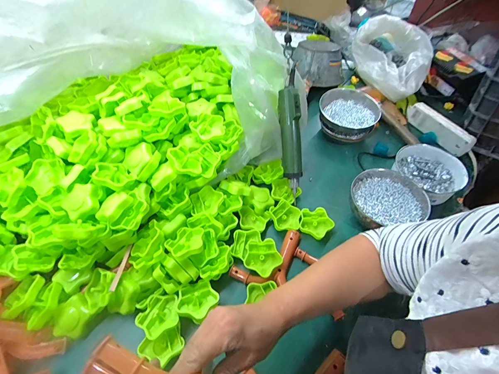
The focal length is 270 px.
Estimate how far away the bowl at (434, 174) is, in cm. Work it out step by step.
Opposite edges: (404, 146), (455, 192)
Actual span across the line of sight ≈ 16.1 cm
Span in the image = sqrt((455 - 404)^2 + (192 - 146)^2) = 69 px
Depth = focal length * actual span / span in the image = 270 * 16.1 / 69 = 63.0 cm
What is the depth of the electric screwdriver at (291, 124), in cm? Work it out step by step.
Opposite edges: (294, 63), (295, 203)
Actual span across the line of sight ≈ 30.3 cm
Span in the image = sqrt((295 - 294)^2 + (203 - 63)^2) = 140 px
Depth = focal length * actual span / span in the image = 270 * 30.3 / 140 = 58.4 cm
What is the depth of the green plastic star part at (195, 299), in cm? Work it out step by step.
Opposite edges: (209, 281), (179, 315)
Actual span across the line of sight ≈ 7.8 cm
Span in the image = sqrt((209 - 179)^2 + (315 - 281)^2) = 45 px
Depth = focal length * actual span / span in the image = 270 * 7.8 / 45 = 46.8 cm
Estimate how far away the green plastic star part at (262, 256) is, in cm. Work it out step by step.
Opposite edges: (242, 260), (282, 260)
Actual span across the line of sight ≈ 7.6 cm
Span in the image = 282 - 242 = 40 px
Depth = focal length * actual span / span in the image = 270 * 7.6 / 40 = 51.3 cm
